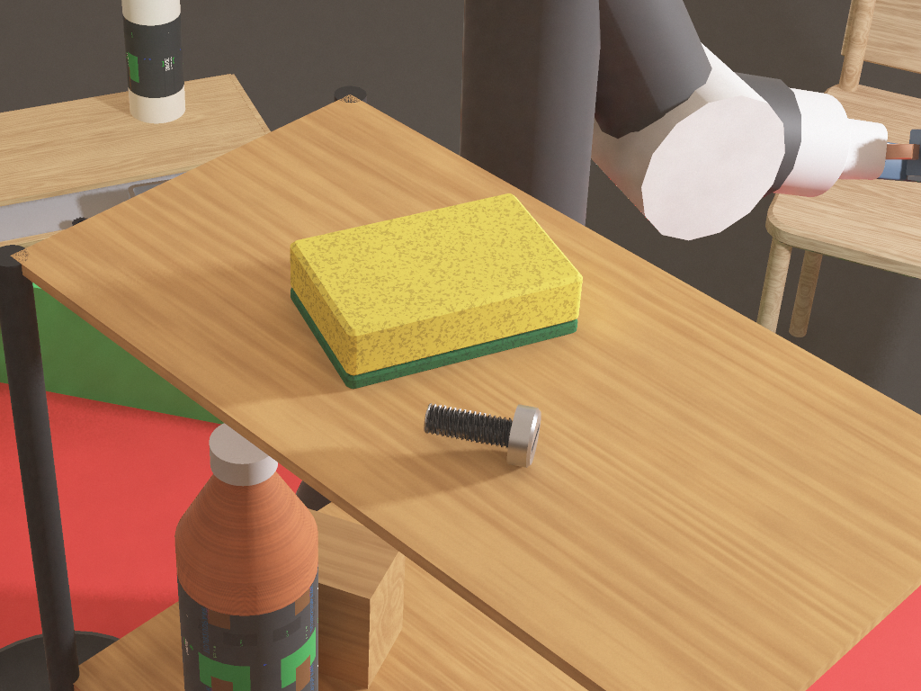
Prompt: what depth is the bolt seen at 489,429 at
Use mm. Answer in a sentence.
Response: In camera coordinates, the bolt seen at 489,429 has a depth of 687 millimeters.

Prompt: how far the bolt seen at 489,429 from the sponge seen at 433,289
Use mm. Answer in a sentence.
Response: From the bolt seen at 489,429 to the sponge seen at 433,289 it is 71 millimeters.

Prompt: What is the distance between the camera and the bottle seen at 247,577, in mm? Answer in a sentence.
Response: The bottle seen at 247,577 is at a depth of 819 millimeters.

